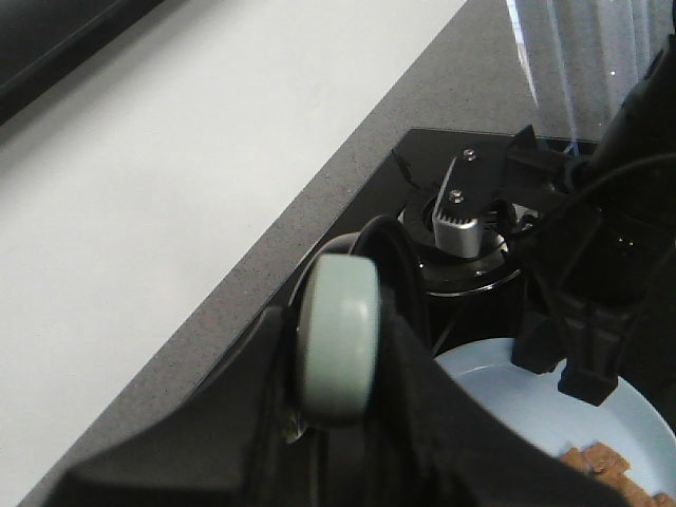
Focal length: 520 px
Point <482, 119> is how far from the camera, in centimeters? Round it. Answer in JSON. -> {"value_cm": 68}
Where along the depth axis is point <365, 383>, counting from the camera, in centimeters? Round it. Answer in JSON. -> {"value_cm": 10}
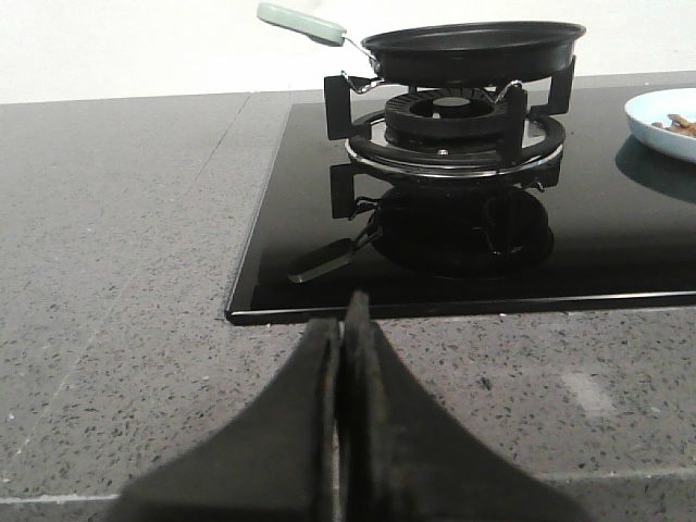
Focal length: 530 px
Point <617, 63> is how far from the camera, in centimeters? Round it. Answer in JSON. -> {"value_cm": 70}
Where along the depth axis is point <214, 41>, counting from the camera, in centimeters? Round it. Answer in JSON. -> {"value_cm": 67}
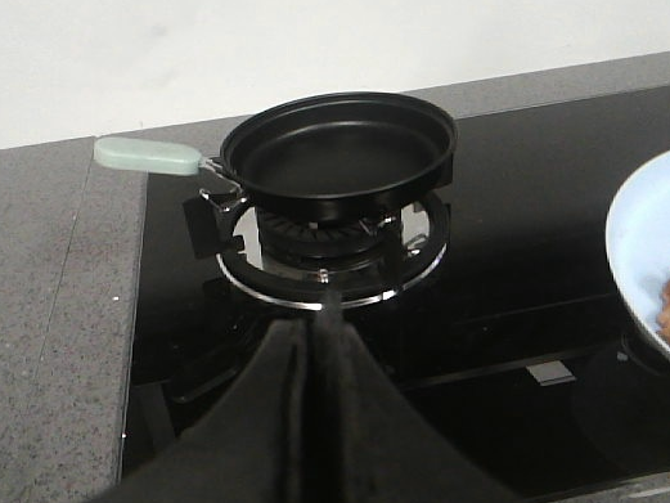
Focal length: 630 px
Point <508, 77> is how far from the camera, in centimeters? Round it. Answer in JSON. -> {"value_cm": 74}
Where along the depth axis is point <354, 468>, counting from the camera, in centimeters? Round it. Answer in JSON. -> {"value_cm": 7}
